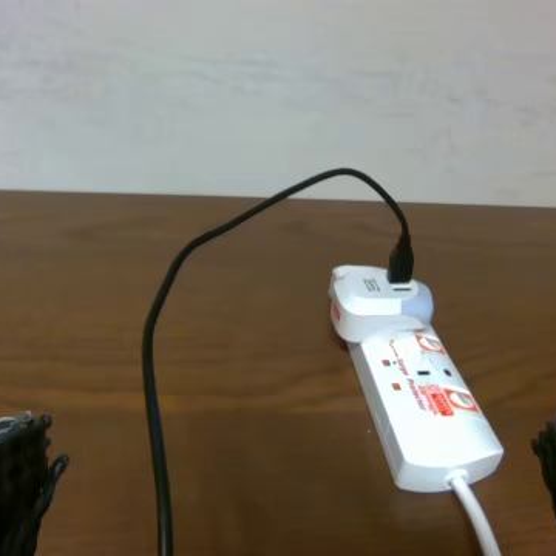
Point to a socket, then give the depth in centimeters. -> (423, 393), 30.5 cm
